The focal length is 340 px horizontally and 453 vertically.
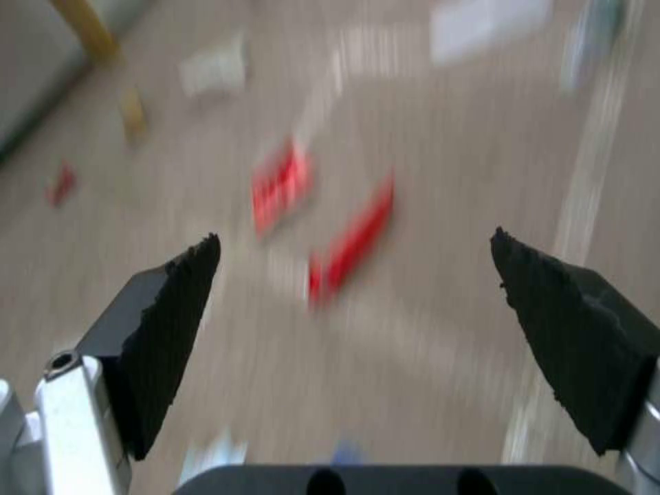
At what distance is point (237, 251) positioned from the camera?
81.4 cm

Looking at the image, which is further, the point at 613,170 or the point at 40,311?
the point at 40,311

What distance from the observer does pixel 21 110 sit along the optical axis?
1911mm

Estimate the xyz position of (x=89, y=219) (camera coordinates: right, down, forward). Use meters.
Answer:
(-0.880, -0.076, 1.209)

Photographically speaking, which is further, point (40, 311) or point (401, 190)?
point (40, 311)

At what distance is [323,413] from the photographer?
0.544 metres

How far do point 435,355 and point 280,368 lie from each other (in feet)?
0.900

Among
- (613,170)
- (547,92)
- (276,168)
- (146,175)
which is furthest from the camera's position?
(146,175)

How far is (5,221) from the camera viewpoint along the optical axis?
1.517m

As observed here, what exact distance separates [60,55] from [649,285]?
8.967 ft

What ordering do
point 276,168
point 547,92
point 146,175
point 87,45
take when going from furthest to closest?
point 87,45
point 146,175
point 276,168
point 547,92

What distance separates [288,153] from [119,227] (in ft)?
2.028

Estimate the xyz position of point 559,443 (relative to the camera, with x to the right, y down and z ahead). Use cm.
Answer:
(28.4, 18.3, 41.2)

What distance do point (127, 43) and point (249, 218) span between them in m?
2.038

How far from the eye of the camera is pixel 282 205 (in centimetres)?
80.6

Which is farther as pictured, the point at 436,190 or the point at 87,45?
the point at 87,45

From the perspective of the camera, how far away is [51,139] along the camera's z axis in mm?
1851

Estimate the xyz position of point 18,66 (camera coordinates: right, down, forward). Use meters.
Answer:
(-1.764, -0.767, 1.885)

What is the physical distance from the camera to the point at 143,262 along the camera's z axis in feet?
3.107

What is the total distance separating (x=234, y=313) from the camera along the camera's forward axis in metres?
0.721

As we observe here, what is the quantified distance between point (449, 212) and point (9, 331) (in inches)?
52.01

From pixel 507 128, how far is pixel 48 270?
1.433 metres

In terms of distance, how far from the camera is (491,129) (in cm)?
69.4
